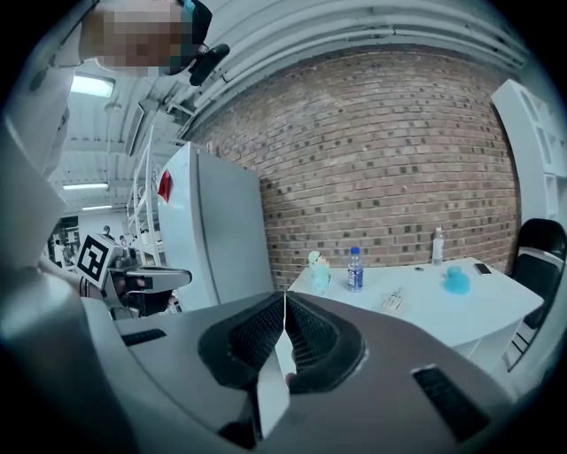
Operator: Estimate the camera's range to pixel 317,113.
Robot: around 29.9 in
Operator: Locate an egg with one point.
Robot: not in this picture
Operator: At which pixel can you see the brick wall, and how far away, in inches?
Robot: 391,160, 24.4 in
